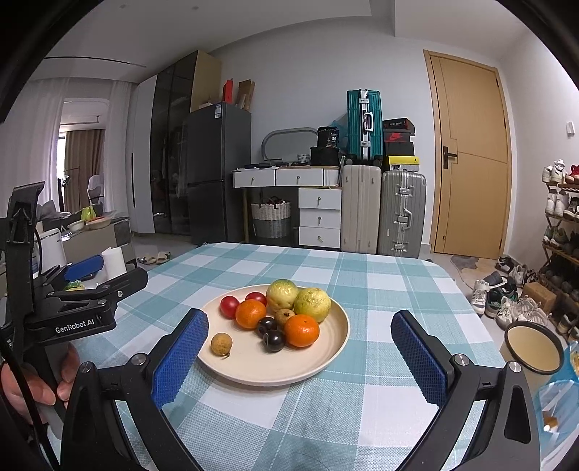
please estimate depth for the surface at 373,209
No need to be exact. Roughly 1582 mm.
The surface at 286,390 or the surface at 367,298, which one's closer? The closer one is the surface at 286,390.
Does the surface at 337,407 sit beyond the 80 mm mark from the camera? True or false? true
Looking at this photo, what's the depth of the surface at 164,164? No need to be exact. Somewhere near 2170 mm.
